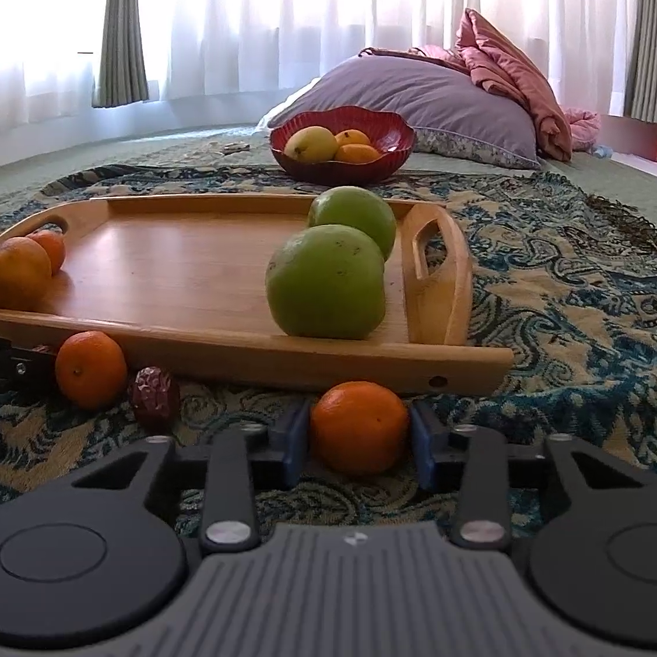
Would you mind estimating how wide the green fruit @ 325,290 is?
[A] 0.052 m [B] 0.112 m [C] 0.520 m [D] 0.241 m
A
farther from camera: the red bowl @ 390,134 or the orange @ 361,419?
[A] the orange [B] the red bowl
B
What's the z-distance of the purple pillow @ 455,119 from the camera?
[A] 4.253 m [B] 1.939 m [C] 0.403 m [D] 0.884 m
D
